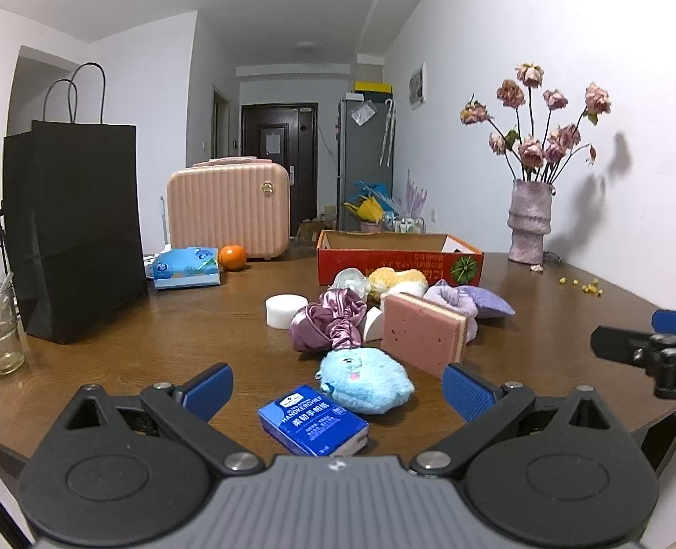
Input: Point column 275, row 507 further away than point column 204, row 143? Return JSON.
Output: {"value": false}
Input: Can you measure point column 367, row 215 to point column 275, row 507? Answer in m. Return JSON.
Output: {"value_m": 3.03}
Input: which one is more distant point column 296, row 90 or point column 320, row 536
Return JSON.
Output: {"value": "point column 296, row 90"}
Input: Tell me the distance from the viewpoint to point column 455, row 349. Answer in m. Return JSON.
Output: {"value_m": 0.32}
Input: Need depth of point column 367, row 215 from the camera. Answer in m. Return JSON.
Output: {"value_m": 3.01}
Input: How far does the camera sit from point column 364, row 101? Answer in m. Return JSON.
Output: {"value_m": 3.08}
